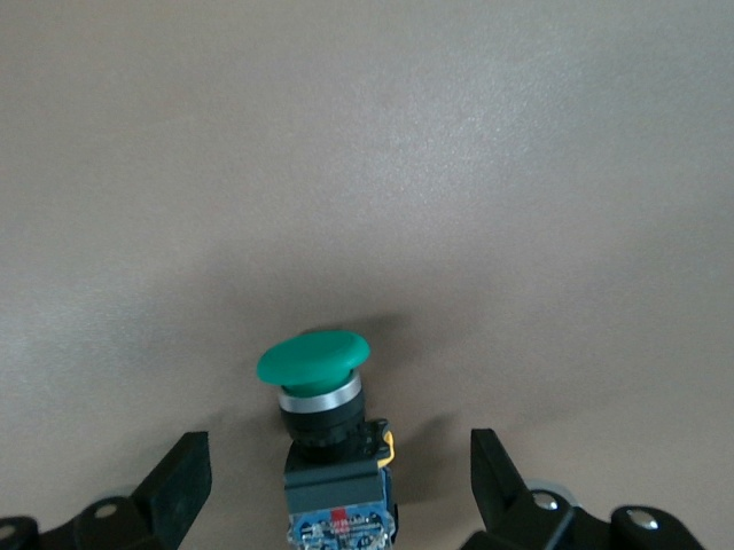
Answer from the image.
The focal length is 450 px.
<question>Quick one: depth of the spot at pixel [693, 69], in centimeters? Roughly is fine.</question>
<answer>about 16 centimetres</answer>
<question>Depth estimate for the spot at pixel [482, 288], please. [centimeters] Roughly is fine.</question>
<answer>about 17 centimetres</answer>
<question>From where this photo was taken, how far away is the spot at pixel [603, 344], in centimeters? Roughly is fine.</question>
<answer>about 17 centimetres</answer>
<question>What is the direct line distance between the spot at pixel [603, 344] and the spot at pixel [341, 189], in centimeters? Roughly is fine.</question>
<answer>about 12 centimetres</answer>
